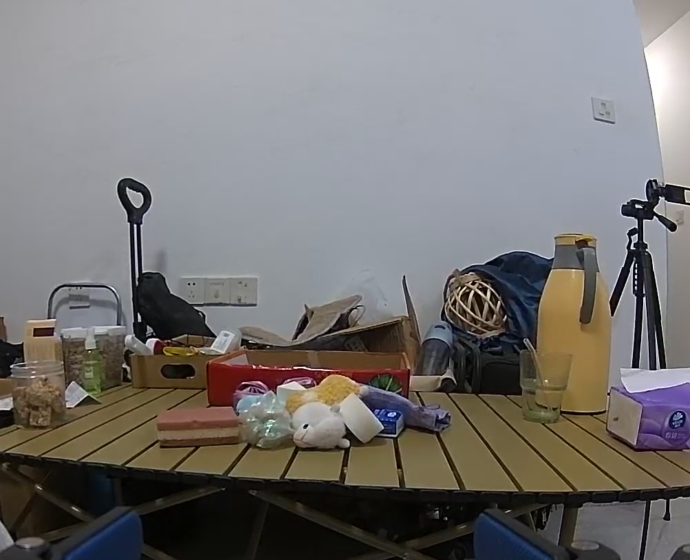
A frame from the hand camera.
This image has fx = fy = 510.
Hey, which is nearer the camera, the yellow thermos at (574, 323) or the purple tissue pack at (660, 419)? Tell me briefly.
the purple tissue pack
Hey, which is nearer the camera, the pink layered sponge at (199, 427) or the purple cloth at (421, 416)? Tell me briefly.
the pink layered sponge
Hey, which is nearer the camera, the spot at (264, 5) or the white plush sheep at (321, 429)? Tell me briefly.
the white plush sheep at (321, 429)
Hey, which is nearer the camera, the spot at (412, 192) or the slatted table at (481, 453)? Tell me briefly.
the slatted table at (481, 453)
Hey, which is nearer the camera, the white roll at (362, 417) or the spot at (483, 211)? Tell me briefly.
the white roll at (362, 417)
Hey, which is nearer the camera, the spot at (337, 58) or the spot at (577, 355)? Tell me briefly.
the spot at (577, 355)
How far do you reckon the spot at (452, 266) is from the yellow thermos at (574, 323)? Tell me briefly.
I'd say 77.2 centimeters.
